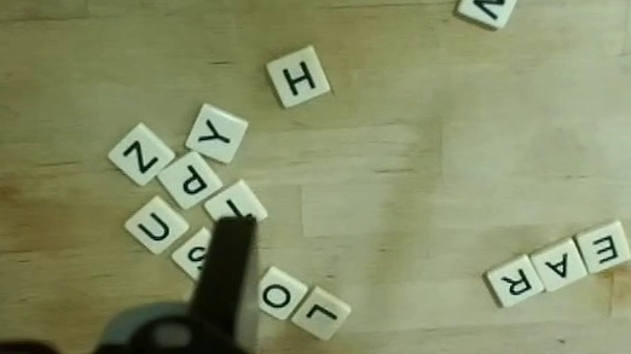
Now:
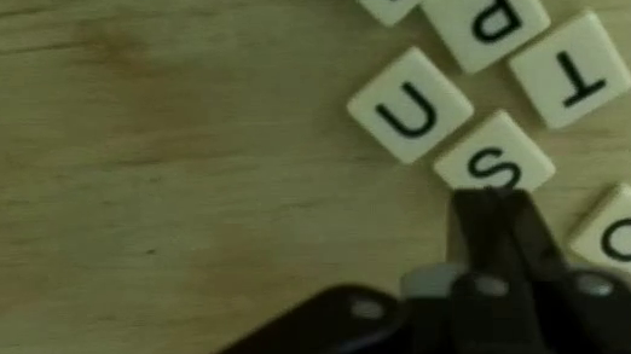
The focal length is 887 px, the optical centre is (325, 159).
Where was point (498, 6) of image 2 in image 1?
[194, 177]
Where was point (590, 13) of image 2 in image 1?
[241, 181]
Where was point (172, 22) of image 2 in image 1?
[34, 181]
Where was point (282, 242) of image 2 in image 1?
[94, 296]
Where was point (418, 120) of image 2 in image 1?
[160, 231]
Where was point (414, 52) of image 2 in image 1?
[156, 198]
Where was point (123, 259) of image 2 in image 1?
[7, 305]
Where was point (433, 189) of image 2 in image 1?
[173, 267]
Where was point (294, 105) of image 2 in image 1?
[98, 223]
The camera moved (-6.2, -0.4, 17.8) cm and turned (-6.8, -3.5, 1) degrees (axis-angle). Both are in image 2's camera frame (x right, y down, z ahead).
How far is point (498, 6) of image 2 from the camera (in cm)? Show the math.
In image 1: (194, 177)
Lens distortion: small
With the camera's turn undone = (194, 177) rotated by (6.8, 3.5, -1) degrees = (248, 73)
Shift in x = 248 - 498 = -250 px
Pixels from centre = 248 - 325 = -77 px
Depth = (focal length × move right - pixels from centre × move ahead) / shift = (887 × (-6.2) - (-77) × 17.8) / (-250) = (-5499.4 - (-1370.6)) / (-250) = -4128.8 / (-250) = 16.5 cm
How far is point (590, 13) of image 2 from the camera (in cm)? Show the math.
In image 1: (241, 181)
Lens distortion: small
With the camera's turn undone = (241, 181) rotated by (6.8, 3.5, -1) degrees = (295, 77)
Shift in x = 295 - 590 = -295 px
Pixels from centre = 295 - 325 = -30 px
Depth = (focal length × move right - pixels from centre × move ahead) / shift = (887 × (-6.2) - (-30) × 17.8) / (-295) = (-5499.4 - (-534)) / (-295) = -4965.4 / (-295) = 16.8 cm
